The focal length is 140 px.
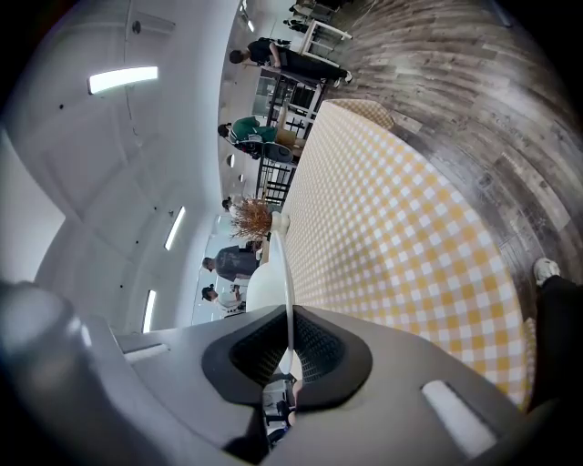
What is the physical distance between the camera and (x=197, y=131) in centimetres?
236.8

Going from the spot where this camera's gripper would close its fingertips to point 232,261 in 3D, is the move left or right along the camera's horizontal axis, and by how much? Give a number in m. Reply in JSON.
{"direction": "left", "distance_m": 0.868}

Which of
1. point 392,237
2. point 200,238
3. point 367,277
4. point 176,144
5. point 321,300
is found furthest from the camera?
point 200,238

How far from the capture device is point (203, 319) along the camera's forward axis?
2.738 m

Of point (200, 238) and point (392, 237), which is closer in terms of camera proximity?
point (392, 237)

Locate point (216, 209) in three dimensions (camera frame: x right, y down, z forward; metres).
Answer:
(-2.724, -0.927, 4.551)

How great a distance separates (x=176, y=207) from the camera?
346.8cm

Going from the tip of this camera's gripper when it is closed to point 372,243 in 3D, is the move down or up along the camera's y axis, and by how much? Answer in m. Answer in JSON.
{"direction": "up", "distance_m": 0.042}

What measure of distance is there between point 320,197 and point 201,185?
455.0cm

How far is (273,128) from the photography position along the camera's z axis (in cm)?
161.6

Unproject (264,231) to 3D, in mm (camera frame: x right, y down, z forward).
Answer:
(-122, -17, 602)

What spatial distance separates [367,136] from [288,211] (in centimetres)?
51.1

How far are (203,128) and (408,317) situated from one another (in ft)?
13.148

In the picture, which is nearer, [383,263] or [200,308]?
[383,263]

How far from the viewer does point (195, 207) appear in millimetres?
4283

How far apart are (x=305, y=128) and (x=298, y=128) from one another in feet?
0.921

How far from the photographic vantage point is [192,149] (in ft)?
8.835

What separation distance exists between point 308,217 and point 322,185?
107mm

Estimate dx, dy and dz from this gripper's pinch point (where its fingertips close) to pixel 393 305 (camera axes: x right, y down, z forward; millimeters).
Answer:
(120, 25, 17)

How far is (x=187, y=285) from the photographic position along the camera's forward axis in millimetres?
3017

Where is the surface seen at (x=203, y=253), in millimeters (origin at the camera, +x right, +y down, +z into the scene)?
(-2619, 534, 3656)

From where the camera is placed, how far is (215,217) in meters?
4.466

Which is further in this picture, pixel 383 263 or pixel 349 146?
pixel 349 146

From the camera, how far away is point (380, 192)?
16.2 centimetres

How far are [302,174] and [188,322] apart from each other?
13.287 ft

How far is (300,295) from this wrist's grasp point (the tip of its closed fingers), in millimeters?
322

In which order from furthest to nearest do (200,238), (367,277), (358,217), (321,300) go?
1. (200,238)
2. (321,300)
3. (358,217)
4. (367,277)
